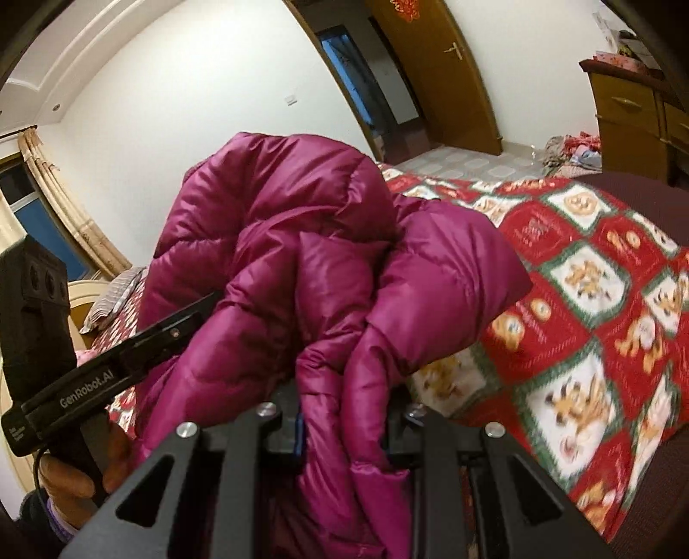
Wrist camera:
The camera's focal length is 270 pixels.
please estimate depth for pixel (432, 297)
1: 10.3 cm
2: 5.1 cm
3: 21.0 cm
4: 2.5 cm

1

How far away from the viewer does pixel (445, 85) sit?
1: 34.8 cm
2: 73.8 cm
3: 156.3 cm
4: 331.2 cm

3

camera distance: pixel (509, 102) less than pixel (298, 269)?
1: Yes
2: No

2

